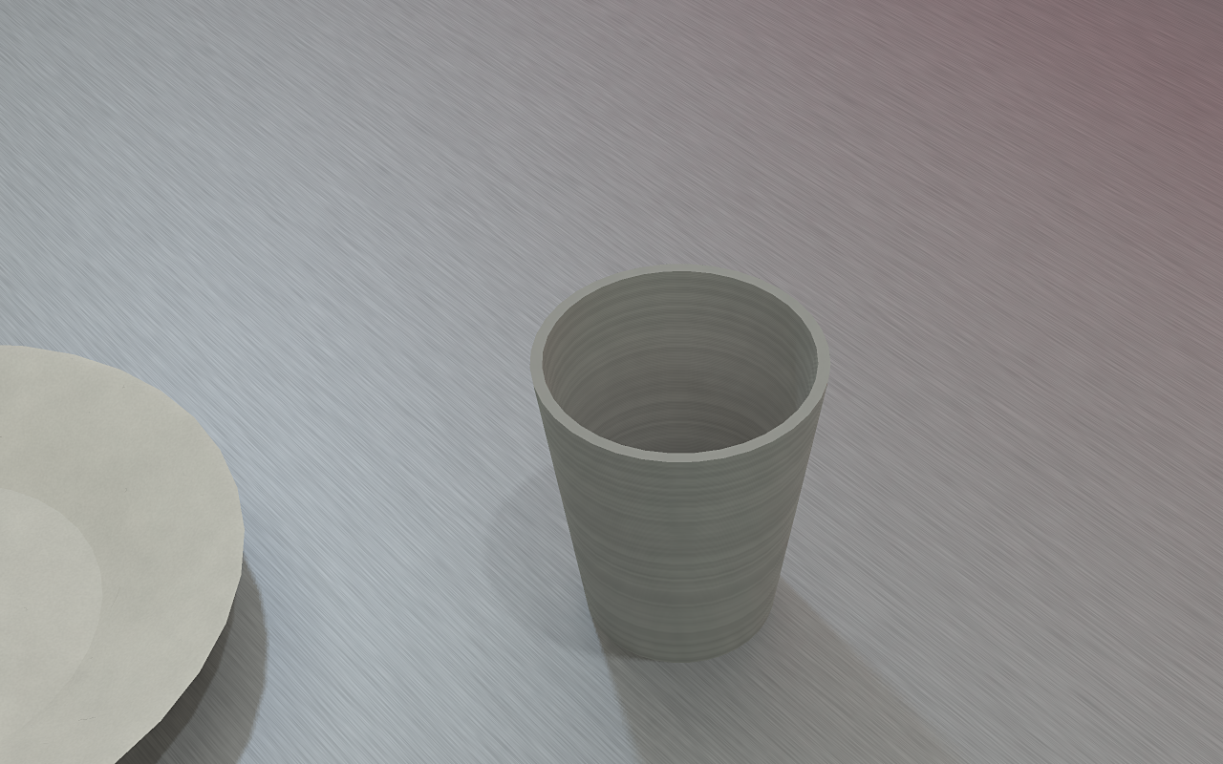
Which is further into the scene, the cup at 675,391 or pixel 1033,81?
pixel 1033,81
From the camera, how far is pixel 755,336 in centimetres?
50.2 cm
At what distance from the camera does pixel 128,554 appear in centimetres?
53.6 cm
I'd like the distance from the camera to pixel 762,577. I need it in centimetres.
49.7 cm
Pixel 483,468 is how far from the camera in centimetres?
56.8 cm
